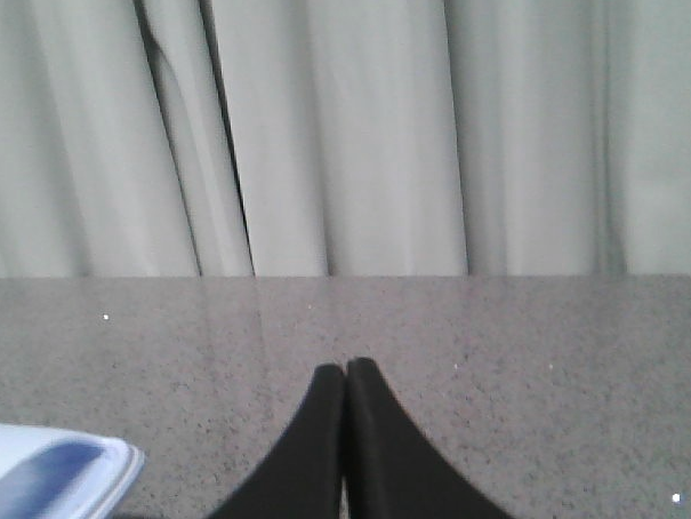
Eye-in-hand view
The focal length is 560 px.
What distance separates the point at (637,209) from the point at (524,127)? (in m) Somewhere around 0.148 metres.
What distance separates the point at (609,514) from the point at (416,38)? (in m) Somewhere around 0.453 metres.
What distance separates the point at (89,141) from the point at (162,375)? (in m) Somewhere around 0.385 metres.
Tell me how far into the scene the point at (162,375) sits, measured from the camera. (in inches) About 19.2 inches.
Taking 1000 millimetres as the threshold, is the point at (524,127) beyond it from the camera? No.
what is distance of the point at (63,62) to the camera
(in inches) Roughly 27.5 inches from the viewpoint.
